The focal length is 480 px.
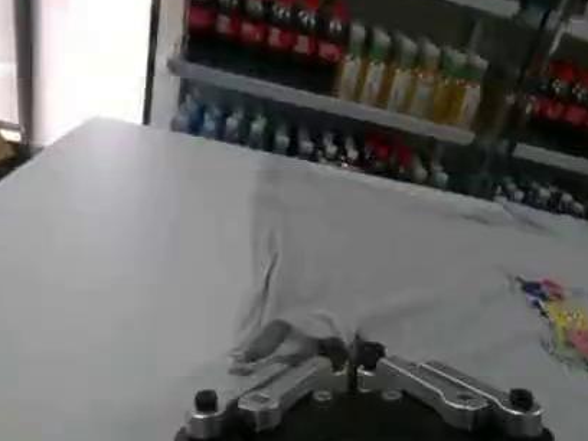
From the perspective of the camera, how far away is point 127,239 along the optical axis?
0.385m

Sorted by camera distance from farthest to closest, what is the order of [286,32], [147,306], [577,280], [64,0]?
[64,0], [286,32], [577,280], [147,306]

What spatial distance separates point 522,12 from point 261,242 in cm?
119.9

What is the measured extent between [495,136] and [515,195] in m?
0.282

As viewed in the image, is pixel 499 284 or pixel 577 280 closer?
pixel 499 284

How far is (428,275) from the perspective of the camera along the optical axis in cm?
43.9

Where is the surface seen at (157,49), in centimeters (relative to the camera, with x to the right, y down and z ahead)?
(-34.0, -42.8, 122.2)

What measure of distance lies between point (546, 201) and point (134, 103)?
158.3cm

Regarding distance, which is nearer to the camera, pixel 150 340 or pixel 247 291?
pixel 150 340

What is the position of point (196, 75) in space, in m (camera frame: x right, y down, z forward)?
(-0.261, -0.391, 1.310)

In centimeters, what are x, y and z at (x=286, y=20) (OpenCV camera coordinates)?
(-1.9, -53.0, 127.7)

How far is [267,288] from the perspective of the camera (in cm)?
36.7

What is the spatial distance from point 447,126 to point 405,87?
174 millimetres

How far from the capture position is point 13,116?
6.587 feet

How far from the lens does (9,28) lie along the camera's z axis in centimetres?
186.6

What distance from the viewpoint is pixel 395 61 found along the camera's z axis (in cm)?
133.8

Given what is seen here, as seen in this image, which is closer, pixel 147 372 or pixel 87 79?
pixel 147 372

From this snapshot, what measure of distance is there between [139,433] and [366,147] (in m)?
1.306

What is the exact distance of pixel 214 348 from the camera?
0.300m

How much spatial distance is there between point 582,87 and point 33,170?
4.803 feet

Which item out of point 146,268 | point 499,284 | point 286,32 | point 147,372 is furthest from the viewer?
point 286,32

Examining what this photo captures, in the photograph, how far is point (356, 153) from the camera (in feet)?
4.717

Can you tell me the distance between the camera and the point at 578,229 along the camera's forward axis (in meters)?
0.648
